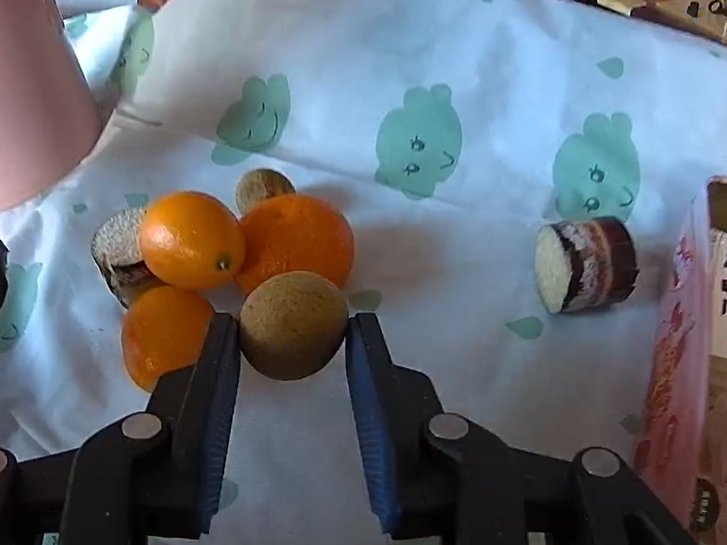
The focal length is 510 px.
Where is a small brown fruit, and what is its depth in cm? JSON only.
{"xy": [293, 324], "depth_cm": 10.2}
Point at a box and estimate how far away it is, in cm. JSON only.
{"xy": [691, 290], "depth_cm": 12.4}
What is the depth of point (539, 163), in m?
0.224
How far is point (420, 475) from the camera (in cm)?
6.7
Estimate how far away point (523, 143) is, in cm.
22.9
